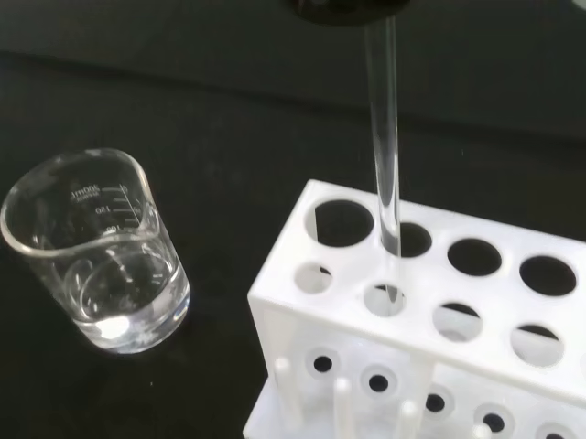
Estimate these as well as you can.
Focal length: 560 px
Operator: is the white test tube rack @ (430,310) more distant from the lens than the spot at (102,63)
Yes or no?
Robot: No
